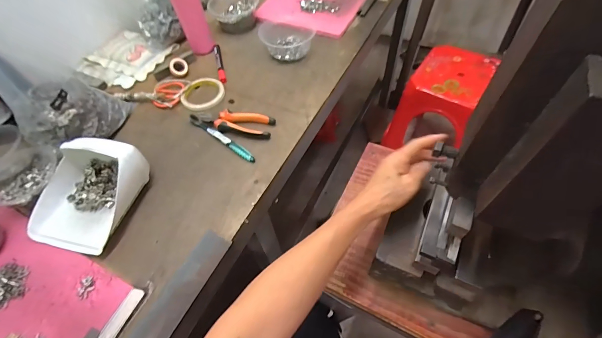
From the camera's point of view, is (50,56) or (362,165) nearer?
(362,165)

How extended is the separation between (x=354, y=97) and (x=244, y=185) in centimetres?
107.2

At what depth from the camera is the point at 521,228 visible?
0.265 m

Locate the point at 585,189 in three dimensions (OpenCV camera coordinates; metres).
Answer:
(0.191, 0.014, 0.203)

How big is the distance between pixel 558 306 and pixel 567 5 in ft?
1.283

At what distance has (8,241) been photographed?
48.9 cm

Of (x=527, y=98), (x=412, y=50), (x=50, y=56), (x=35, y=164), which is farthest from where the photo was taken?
(x=412, y=50)

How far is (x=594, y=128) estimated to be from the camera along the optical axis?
17.2cm

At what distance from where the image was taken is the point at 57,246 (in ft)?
1.596

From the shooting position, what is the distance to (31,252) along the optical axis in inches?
19.39

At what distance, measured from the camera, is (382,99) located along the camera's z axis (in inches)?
58.44

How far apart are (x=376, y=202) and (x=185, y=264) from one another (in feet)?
0.995

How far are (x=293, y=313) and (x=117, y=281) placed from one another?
28.9 centimetres

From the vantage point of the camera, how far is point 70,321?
42.2 cm

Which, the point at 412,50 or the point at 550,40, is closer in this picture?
the point at 550,40

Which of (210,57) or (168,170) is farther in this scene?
(210,57)

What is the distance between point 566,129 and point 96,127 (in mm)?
667

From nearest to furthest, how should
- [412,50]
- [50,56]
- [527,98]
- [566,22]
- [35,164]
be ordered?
[566,22], [527,98], [35,164], [50,56], [412,50]

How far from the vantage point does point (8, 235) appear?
49.0 cm

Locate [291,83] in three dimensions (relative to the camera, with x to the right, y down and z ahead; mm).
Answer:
(-22, -194, 686)

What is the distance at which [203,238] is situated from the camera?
19.26 inches

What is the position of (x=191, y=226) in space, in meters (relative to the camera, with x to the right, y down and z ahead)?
(-0.182, 0.095, 0.505)

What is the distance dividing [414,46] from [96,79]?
1.168m
